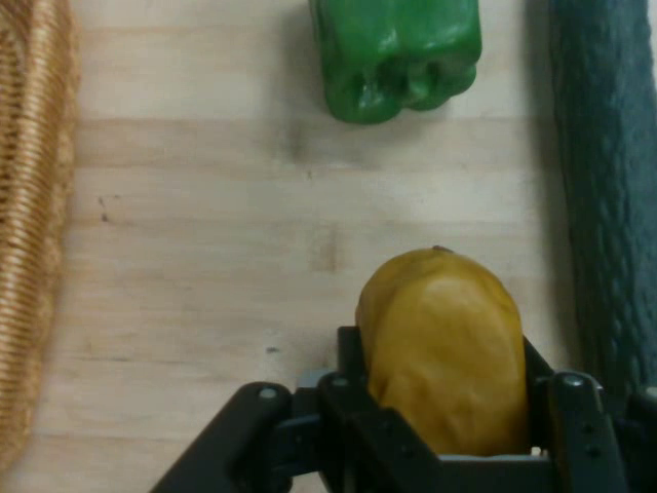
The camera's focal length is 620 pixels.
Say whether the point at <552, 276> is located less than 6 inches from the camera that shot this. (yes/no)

No.

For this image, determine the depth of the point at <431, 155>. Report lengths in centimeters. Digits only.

28.3

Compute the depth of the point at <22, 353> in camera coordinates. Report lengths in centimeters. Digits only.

24.9

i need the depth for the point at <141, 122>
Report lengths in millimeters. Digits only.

298

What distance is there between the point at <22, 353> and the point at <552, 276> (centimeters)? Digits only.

22.1

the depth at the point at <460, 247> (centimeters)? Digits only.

27.4

